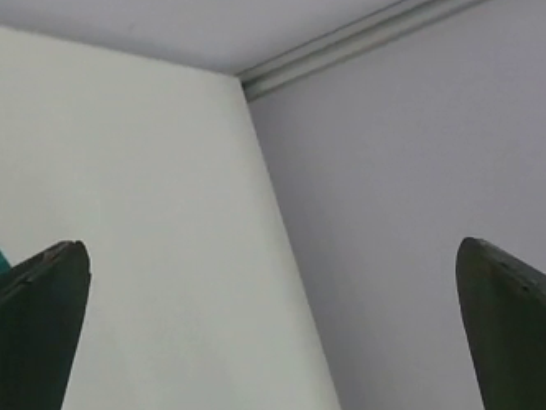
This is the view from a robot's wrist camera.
The camera is separated from the surface at [262, 312] by 61 cm.
From the camera's viewpoint, the closer of the surface at [382, 214] and the surface at [76, 216] is the surface at [76, 216].
Comparing the surface at [27, 330] and the surface at [462, 219], the smaller distance from the camera belongs to the surface at [27, 330].
The surface at [249, 399] lies at roughly 54 cm from the camera.
